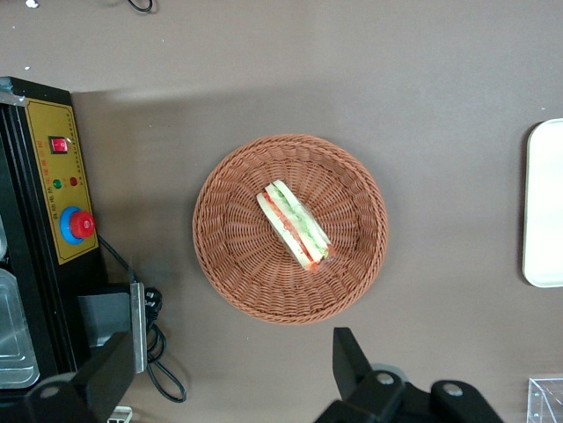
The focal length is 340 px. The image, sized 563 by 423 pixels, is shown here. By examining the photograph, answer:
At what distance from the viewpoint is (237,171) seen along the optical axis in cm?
52.3

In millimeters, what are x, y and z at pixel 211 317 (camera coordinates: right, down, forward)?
(-129, 181, 609)

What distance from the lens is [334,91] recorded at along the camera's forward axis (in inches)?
20.55

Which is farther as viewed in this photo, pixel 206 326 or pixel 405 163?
pixel 206 326

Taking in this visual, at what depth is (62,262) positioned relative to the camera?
49.1 cm

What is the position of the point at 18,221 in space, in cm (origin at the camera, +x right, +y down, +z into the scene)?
(-34.1, 0.7, 43.5)

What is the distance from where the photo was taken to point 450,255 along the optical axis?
1.832 ft

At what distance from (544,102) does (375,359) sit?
0.490m

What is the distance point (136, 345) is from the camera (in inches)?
20.68

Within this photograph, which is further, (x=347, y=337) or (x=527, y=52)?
(x=527, y=52)

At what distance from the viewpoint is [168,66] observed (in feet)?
1.744

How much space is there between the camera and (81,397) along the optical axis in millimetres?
104

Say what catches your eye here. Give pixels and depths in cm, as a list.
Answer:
- red button (78, 224): 51.7 cm
- basket (231, 256): 57.0 cm

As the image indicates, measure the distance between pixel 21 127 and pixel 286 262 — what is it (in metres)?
0.408

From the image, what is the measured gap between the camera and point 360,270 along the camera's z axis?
20.96 inches

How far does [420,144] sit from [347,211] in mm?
153

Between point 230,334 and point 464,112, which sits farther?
point 230,334

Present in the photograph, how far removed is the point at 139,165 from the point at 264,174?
211 millimetres
